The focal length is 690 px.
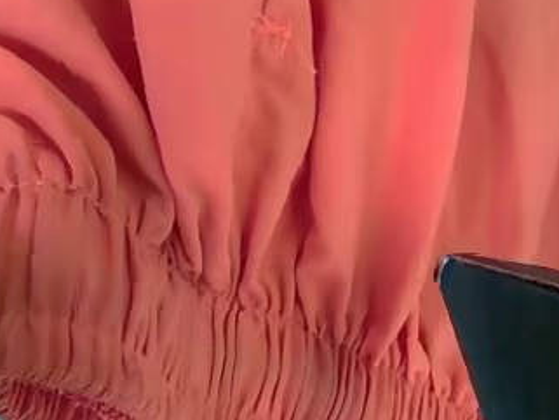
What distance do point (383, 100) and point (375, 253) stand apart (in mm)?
25

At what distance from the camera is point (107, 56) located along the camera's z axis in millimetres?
94

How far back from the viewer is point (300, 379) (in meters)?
0.107

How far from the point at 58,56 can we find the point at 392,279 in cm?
6.3

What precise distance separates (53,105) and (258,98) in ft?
0.100

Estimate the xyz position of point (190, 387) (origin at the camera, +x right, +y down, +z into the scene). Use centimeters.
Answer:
(-1.3, 2.5, 9.6)

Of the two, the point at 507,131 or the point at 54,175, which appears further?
the point at 507,131

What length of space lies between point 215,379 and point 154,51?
0.154 feet

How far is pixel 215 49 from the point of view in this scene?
9.4 cm

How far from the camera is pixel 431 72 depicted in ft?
0.391

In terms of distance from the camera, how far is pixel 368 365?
114 mm

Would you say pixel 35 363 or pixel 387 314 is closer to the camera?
pixel 35 363

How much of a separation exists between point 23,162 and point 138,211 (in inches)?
0.68

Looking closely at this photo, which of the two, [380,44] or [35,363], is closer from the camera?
[35,363]

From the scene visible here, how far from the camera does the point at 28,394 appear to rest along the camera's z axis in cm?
8.4

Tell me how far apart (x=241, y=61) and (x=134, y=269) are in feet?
0.106

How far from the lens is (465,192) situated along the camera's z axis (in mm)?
133

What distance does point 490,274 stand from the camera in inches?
3.76

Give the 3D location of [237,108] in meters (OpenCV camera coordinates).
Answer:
(-0.006, -0.014, 0.097)

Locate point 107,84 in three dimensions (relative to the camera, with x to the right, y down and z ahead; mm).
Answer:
(-24, -17, 94)

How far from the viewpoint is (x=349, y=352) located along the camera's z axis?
113mm
